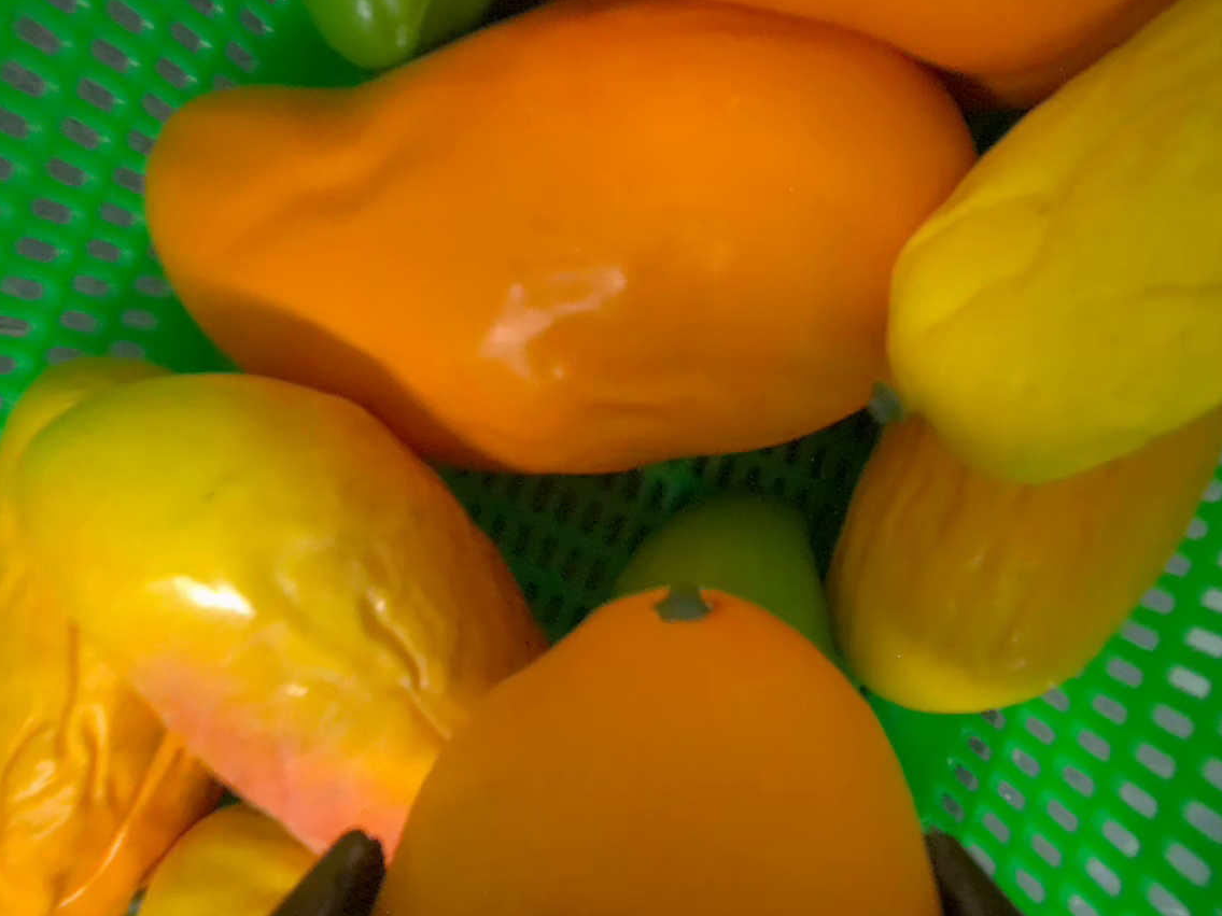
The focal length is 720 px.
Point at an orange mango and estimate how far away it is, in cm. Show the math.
Position in the image: (648, 791)
Opposite edges: (402, 843), (924, 843)
Size in the image = 924 - 402 = 522 px
Physical size ≈ 5.7 cm
Distance from the camera = focal length · physical size / size in the image = 720 · 5.7 / 522 = 7.9 cm
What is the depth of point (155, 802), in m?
0.140
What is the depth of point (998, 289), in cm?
9.1
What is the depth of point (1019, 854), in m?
0.149
